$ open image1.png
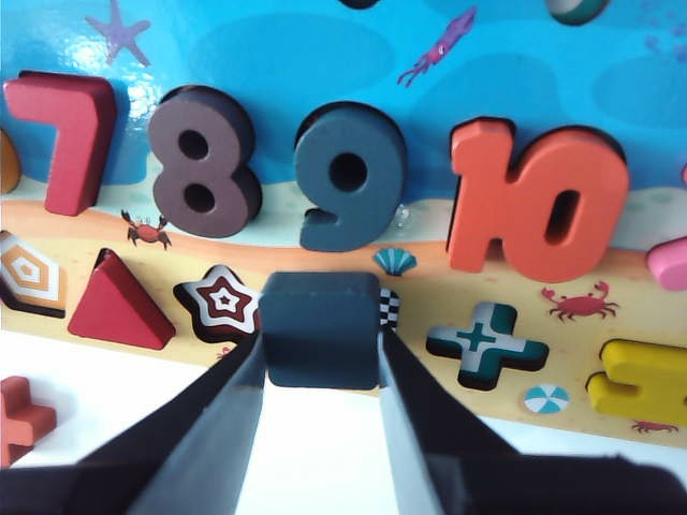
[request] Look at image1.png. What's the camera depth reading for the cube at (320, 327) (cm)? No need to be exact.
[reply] The cube at (320, 327) lies at roughly 12 cm from the camera.
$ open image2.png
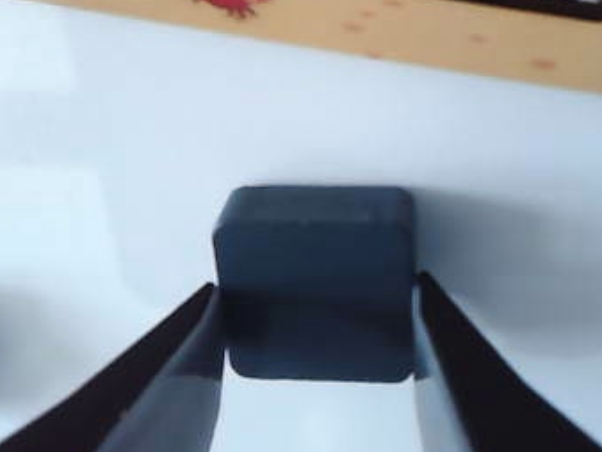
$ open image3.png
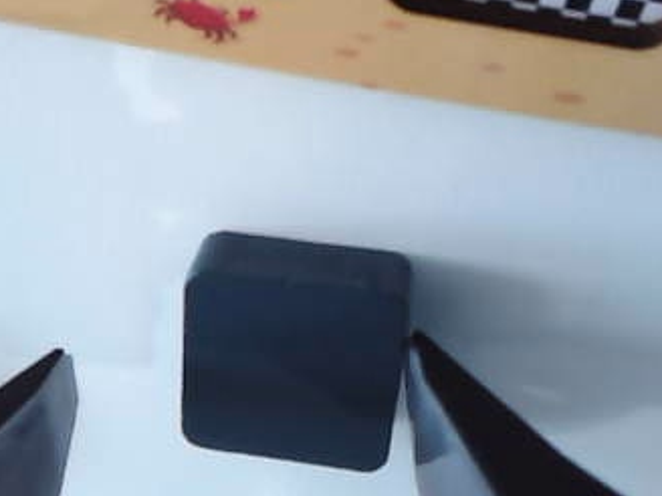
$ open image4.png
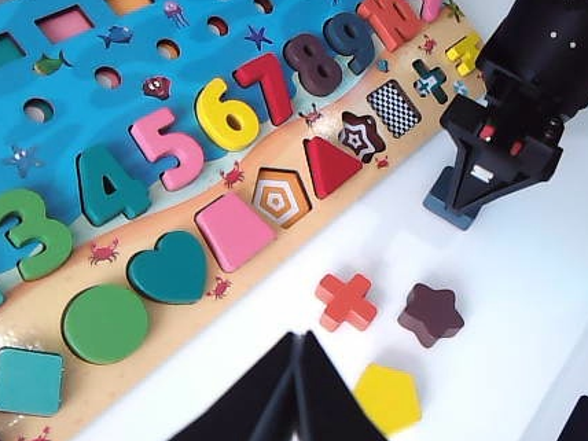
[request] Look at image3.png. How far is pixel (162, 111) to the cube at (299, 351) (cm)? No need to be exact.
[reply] The distance of pixel (162, 111) from the cube at (299, 351) is about 4 cm.
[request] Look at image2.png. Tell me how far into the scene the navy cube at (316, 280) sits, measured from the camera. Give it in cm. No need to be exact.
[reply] By my estimate, the navy cube at (316, 280) is 12 cm from the camera.
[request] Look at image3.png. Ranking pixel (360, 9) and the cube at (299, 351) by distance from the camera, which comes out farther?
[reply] Of pixel (360, 9) and the cube at (299, 351), the one sitting further away is the cube at (299, 351).
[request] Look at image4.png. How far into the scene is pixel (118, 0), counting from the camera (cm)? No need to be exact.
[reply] The camera's distance to pixel (118, 0) comes out to 38 cm.
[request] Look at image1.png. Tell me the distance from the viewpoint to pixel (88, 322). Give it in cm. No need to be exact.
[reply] In camera coordinates, pixel (88, 322) has a depth of 17 cm.
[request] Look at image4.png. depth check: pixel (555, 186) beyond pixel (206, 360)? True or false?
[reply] true
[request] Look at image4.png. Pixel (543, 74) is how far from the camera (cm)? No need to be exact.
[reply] Pixel (543, 74) appears at a camera distance of 28 cm.
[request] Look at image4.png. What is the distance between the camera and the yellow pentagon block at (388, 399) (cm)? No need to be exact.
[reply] In camera coordinates, the yellow pentagon block at (388, 399) has a depth of 34 cm.
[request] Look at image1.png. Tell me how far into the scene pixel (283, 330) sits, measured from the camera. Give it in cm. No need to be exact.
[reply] Pixel (283, 330) sits 12 cm from the camera.
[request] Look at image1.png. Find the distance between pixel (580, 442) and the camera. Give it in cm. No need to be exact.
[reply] Along the camera's viewing axis, pixel (580, 442) is 17 cm out.
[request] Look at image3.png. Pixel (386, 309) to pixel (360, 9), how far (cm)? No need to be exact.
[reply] The distance from pixel (386, 309) to pixel (360, 9) is 4 cm.
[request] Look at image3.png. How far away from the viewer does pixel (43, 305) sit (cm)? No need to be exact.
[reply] The estimated depth of pixel (43, 305) from the camera is 15 cm.
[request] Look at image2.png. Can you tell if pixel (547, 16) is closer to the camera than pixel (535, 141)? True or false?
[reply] true
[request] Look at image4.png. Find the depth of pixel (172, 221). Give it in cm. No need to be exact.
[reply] The camera is separated from pixel (172, 221) by 35 cm.
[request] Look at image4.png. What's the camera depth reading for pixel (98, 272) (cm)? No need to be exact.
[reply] Pixel (98, 272) lies at roughly 33 cm from the camera.
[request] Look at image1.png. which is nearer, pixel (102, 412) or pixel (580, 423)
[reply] Looking at pixel (102, 412) and pixel (580, 423), what sits nearer the lens is pixel (580, 423).
